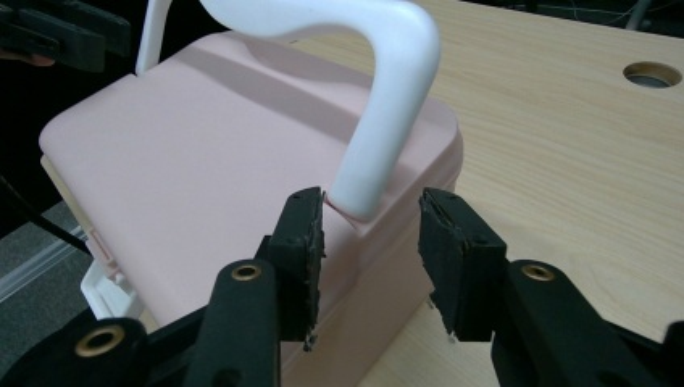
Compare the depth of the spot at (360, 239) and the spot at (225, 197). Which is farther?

spot at (225, 197)

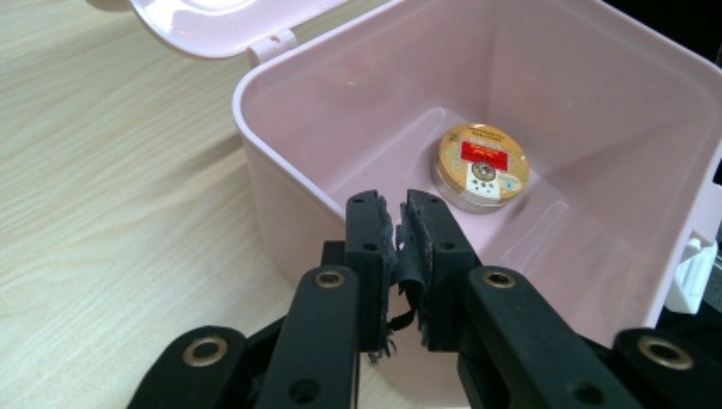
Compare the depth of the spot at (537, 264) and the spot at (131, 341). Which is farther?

spot at (537, 264)

